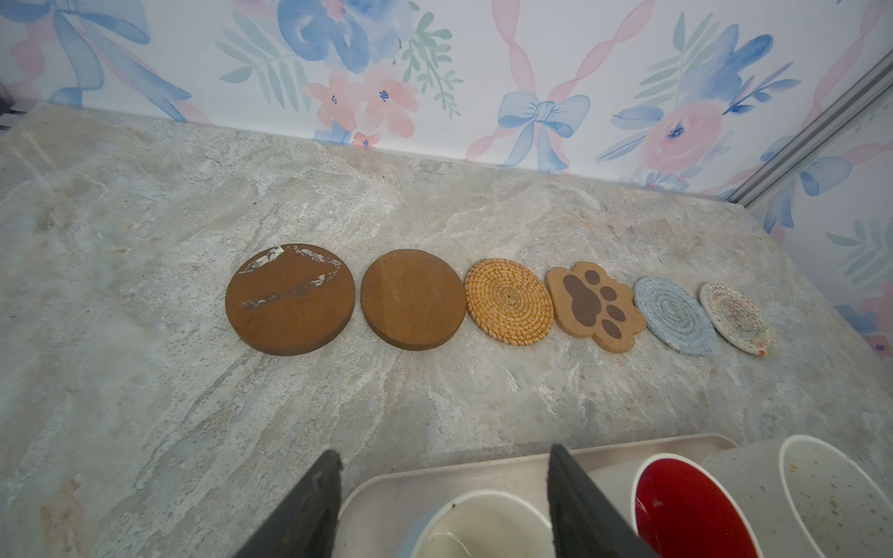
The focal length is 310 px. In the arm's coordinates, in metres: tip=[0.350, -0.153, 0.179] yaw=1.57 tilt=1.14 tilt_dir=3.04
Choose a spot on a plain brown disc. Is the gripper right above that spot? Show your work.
Plain brown disc: pixel (289, 291)
Going straight down, the gripper lands at: (386, 515)
Error right in the image ≈ -0.104 m
Error up in the image ≈ 0.157 m
Image right, in the arm's axes = (cos(yaw), sin(yaw)) = (cos(1.57), sin(1.57)) = (0.001, 1.000)
Image up, in the arm's axes = (-sin(yaw), cos(yaw)) = (-1.000, 0.001)
Move = error right × image right + error up × image up = -0.104 × (0.001, 1.000) + 0.157 × (-1.000, 0.001) = (-0.157, -0.104) m
Target = tip + move = (0.350, -0.153) + (-0.157, -0.104) = (0.193, -0.257) m
Distance to move = √((-0.157)² + (-0.104)²) = 0.188 m
Lined up (within 0.02 m)? 0.188 ≥ 0.02, so no
